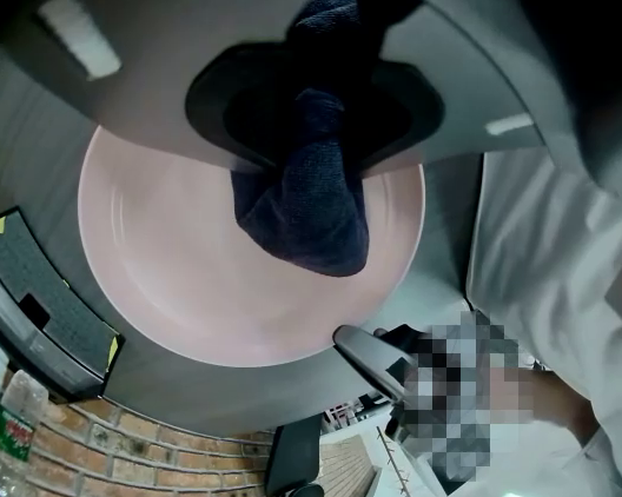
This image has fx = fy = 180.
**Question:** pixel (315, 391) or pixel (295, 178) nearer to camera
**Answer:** pixel (295, 178)

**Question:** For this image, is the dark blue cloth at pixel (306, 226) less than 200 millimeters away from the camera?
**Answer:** Yep

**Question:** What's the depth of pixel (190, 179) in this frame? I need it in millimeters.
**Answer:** 102

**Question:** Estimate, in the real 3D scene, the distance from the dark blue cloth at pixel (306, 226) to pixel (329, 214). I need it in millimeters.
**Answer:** 14

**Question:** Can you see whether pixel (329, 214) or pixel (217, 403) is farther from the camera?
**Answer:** pixel (217, 403)

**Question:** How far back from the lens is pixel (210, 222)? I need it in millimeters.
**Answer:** 123

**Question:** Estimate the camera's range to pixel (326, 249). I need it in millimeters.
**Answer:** 106

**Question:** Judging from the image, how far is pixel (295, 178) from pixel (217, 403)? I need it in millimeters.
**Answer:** 403

